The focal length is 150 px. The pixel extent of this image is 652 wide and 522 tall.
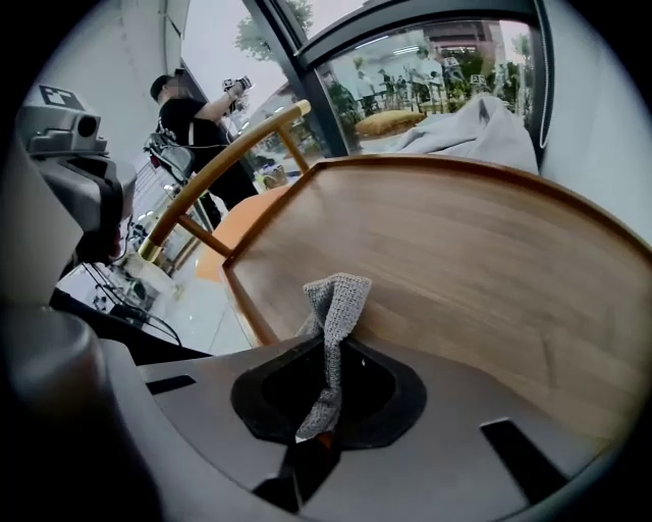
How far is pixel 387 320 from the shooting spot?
10.3cm

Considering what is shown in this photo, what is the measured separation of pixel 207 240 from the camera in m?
0.210

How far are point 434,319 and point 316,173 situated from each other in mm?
312

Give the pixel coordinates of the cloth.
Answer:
(331, 336)

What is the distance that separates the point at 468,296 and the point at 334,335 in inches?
3.78

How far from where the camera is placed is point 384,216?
0.156 metres

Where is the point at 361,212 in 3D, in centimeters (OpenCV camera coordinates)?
(3.3, -5.5, 17.4)

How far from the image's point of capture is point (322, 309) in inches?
4.09

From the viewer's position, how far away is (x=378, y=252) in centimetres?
13.6

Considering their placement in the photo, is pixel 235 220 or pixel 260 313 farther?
pixel 235 220

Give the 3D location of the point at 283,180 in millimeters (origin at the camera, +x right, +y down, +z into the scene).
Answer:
(-400, -641, 1138)

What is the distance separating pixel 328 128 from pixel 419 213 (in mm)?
828

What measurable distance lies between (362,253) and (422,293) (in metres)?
0.064

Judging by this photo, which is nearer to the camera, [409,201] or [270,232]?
[409,201]

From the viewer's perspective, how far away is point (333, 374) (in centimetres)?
8.9

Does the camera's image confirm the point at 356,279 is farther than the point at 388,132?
No

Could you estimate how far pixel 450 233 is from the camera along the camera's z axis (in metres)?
0.114

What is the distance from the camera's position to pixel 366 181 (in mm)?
204
